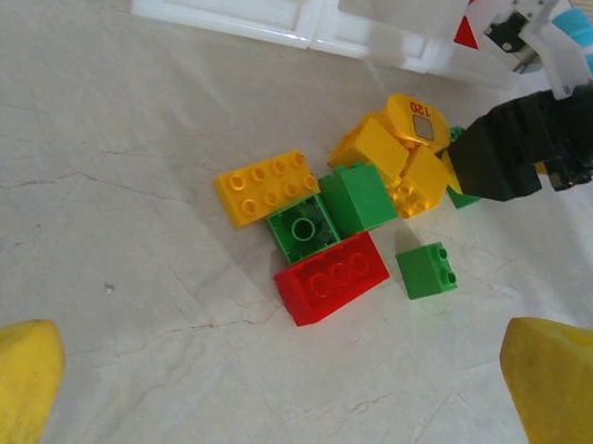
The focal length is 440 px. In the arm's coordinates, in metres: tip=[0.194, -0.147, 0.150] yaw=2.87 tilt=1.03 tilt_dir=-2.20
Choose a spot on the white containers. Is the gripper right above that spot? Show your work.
White containers: at (222, 3)
Where the gripper would land: (129, 377)
Error right in the picture ≈ 0.016 m
Error up in the picture ≈ 0.204 m
Picture right, in the arm's axes = (cos(yaw), sin(yaw)) = (cos(2.87), sin(2.87)) = (-0.963, 0.268)
Picture up, in the arm's axes = (-sin(yaw), cos(yaw)) = (-0.268, -0.963)
Move = error right × picture right + error up × picture up = 0.016 × (-0.963, 0.268) + 0.204 × (-0.268, -0.963) = (-0.070, -0.192) m
Target = tip + move = (0.194, -0.147) + (-0.070, -0.192) = (0.124, -0.339) m
Distance to move = √((-0.070)² + (-0.192)²) = 0.204 m
Lined up (within 0.02 m)? 0.204 ≥ 0.02, so no
